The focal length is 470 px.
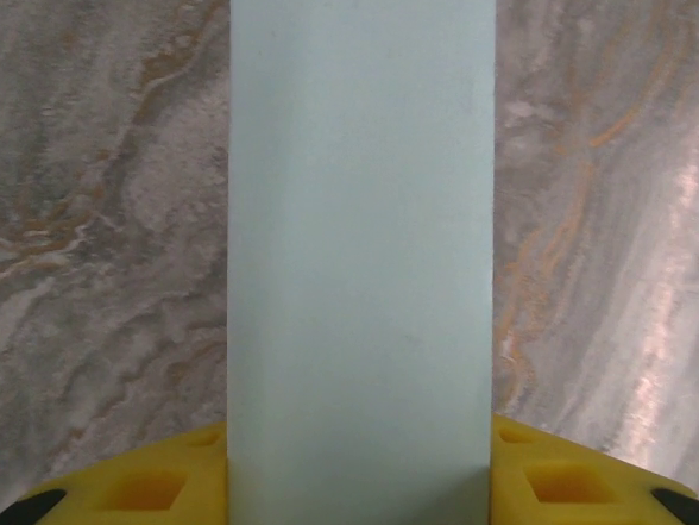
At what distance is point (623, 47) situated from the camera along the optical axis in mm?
164

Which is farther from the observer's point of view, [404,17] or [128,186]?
[128,186]

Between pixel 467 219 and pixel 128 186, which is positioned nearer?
pixel 467 219

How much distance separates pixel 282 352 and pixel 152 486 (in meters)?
0.029

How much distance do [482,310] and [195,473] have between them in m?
0.049

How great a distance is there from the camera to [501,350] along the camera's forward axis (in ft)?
0.555

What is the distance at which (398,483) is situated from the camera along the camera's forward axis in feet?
0.224

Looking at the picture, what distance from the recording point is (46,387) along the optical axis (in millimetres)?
189

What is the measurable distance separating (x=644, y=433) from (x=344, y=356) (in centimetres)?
15.0

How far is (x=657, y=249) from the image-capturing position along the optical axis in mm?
163

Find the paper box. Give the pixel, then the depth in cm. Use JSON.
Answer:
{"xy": [359, 257], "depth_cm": 6.9}

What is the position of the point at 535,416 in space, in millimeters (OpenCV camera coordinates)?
(68, 56, 168)

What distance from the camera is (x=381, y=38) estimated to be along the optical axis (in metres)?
0.071

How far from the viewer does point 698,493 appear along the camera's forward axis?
162mm

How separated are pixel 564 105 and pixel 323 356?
0.144 m

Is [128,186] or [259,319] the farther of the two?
[128,186]

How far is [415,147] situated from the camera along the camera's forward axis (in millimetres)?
70

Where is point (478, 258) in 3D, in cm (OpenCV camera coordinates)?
(1.9, -0.1, 7.0)
